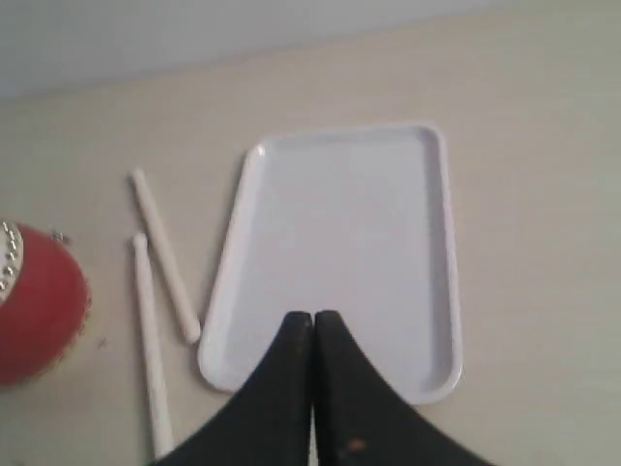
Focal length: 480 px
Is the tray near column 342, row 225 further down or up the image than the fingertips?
up
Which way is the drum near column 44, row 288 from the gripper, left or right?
left
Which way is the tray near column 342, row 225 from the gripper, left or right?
right
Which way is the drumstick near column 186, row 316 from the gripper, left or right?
left
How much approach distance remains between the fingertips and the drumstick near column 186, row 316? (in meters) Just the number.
0.262
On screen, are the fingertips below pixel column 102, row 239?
yes
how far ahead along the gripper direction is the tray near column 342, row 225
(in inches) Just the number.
11.7
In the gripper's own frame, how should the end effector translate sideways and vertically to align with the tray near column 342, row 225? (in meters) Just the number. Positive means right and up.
[0.032, -0.086]
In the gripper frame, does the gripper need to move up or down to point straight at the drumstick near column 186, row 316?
down
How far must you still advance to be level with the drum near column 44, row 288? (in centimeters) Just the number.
23.1
